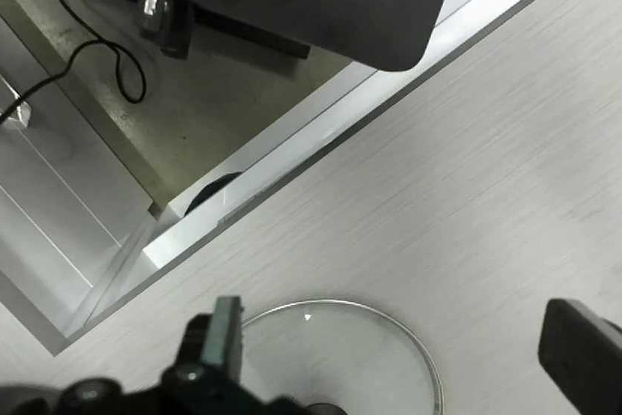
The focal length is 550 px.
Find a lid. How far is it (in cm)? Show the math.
Location: (330, 353)
Opposite edges: (329, 403), (373, 309)
Span in pixels = √((373 - 329)² + (403 - 309)²) = 104 px
Real span ≈ 10.6 cm
Depth = focal length · real span / span in pixels = 550 · 10.6 / 104 = 56.1 cm
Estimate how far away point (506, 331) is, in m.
0.537
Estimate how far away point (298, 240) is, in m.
0.494
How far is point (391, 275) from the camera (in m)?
0.511
